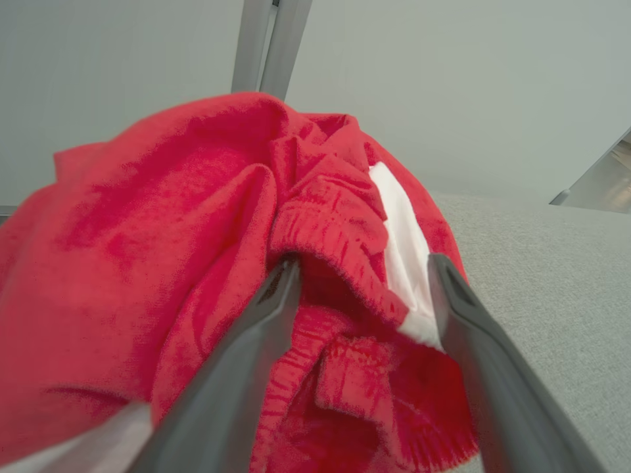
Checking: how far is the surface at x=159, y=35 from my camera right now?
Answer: 39.6 cm.
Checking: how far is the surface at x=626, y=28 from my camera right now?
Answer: 54.2 cm.
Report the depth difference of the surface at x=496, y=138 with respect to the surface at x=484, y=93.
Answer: 9.6 cm.
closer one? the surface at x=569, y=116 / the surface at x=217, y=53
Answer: The surface at x=217, y=53.
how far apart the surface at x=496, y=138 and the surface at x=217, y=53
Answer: 58.3 cm.
